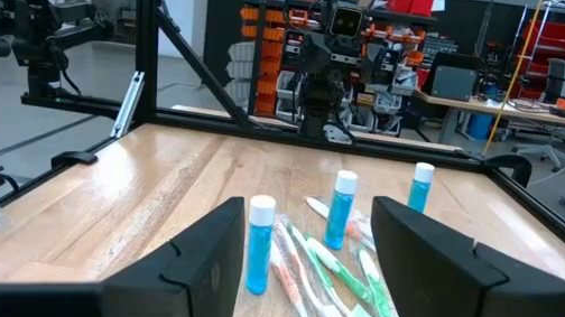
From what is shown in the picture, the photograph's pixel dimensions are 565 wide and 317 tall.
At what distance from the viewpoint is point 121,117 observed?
68.4 centimetres

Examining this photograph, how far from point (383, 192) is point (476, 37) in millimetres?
4814

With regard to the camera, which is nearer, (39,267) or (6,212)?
(39,267)

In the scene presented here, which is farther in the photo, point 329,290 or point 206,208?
point 206,208

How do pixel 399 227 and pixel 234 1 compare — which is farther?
pixel 234 1

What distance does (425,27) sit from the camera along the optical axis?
2.181m

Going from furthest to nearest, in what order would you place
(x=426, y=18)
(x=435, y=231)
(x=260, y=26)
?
(x=260, y=26) → (x=426, y=18) → (x=435, y=231)

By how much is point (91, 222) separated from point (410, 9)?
223.6cm

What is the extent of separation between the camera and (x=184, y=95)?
4.014 metres

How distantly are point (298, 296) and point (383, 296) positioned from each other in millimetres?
80

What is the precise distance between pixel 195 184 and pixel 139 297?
50.3cm

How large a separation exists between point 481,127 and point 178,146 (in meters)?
4.247

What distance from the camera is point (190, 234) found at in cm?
7.7

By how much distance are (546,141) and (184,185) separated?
504.4 cm

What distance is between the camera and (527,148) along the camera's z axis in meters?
4.020

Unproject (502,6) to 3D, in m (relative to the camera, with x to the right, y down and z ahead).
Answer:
(2.731, -1.894, 4.466)

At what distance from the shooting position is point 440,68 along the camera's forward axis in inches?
86.50

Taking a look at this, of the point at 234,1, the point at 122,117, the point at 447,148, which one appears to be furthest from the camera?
the point at 234,1

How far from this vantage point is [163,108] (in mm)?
817

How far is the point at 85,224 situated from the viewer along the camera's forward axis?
0.402 m

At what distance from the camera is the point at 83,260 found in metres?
0.347

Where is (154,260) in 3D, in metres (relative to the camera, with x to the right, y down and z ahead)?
(-0.023, 0.019, 0.066)

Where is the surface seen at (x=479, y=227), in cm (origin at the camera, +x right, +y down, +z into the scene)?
(28.2, 9.9, 52.6)
